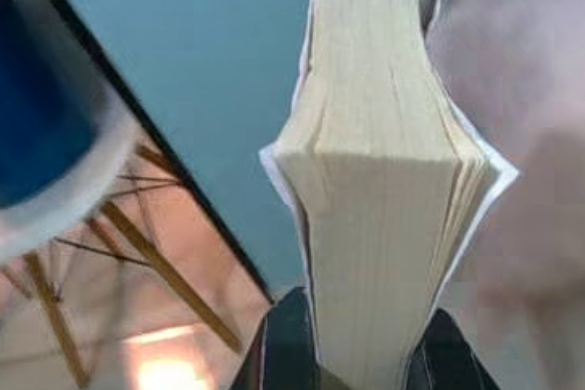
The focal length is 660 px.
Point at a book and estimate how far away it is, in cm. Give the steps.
Pixel: (387, 178)
Endpoints: (294, 101), (498, 155)
Size in pixels = √((498 − 294)² + (155 − 101)²) = 211 px
True size ≈ 2.4 cm
Depth = focal length × true size / size in pixels = 660 × 2.4 / 211 = 7.5 cm
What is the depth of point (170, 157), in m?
0.958
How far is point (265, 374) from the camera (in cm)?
7.5
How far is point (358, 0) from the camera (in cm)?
9.7
